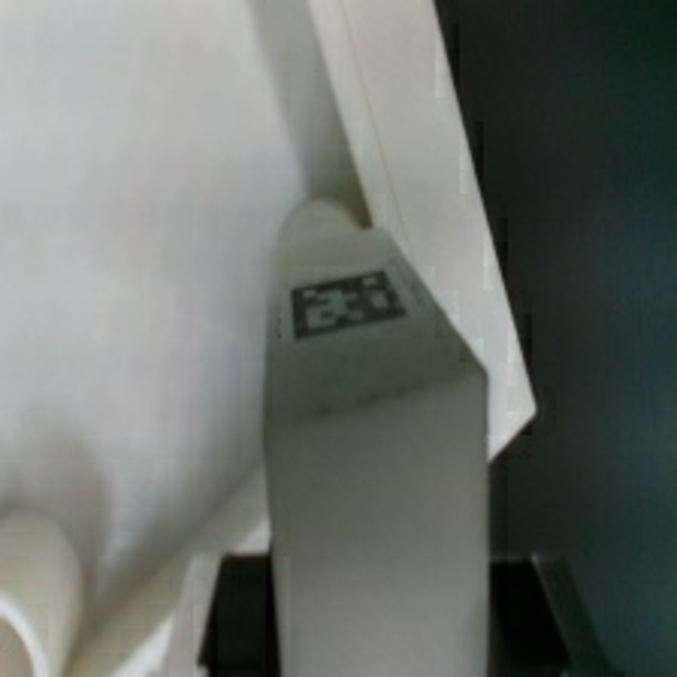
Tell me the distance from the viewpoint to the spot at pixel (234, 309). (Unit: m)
0.151 m.
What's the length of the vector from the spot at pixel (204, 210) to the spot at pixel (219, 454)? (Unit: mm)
46 mm.
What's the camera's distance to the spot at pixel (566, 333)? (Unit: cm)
16.5 cm.
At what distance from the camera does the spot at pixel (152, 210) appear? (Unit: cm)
14.4 cm.
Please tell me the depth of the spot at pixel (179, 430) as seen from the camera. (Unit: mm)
156 mm.
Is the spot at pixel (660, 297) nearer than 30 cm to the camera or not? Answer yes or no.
Yes.
